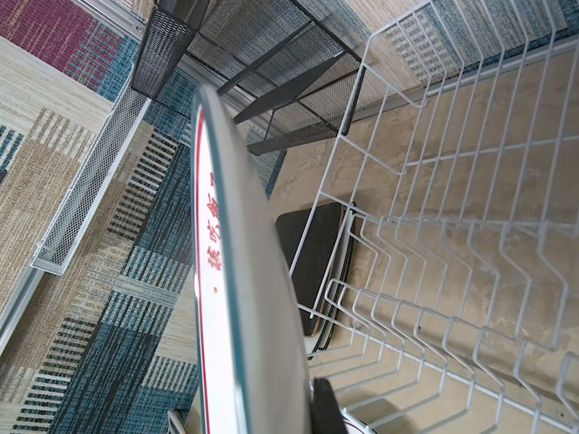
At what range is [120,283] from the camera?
0.720m

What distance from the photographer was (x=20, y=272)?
0.628m

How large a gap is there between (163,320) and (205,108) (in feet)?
2.559

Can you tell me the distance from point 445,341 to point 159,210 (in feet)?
2.151

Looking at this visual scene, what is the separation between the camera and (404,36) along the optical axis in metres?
0.467

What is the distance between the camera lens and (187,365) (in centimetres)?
79.8

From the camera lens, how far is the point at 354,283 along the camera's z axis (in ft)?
1.515

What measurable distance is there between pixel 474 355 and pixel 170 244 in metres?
0.672

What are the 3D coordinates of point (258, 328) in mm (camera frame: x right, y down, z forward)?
(-6, 22, 66)

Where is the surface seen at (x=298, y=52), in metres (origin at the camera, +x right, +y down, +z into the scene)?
(0.016, -0.274, 0.563)

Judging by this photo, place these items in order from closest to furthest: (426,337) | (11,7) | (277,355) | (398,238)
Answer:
1. (277,355)
2. (426,337)
3. (398,238)
4. (11,7)

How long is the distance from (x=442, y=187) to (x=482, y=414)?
0.796 ft

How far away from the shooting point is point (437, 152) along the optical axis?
0.436 metres

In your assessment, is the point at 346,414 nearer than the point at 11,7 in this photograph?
Yes

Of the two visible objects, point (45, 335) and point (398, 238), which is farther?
point (45, 335)

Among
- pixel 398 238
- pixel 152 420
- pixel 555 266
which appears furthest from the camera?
pixel 152 420

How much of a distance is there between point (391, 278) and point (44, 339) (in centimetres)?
69.6

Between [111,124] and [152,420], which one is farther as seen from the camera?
[152,420]

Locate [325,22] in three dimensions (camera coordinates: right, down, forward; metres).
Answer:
(0.059, -0.293, 0.509)

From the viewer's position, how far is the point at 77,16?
66.6cm

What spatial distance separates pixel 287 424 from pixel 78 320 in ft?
2.564

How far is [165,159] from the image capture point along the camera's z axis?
30.01 inches

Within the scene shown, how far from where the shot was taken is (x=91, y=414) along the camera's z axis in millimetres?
697
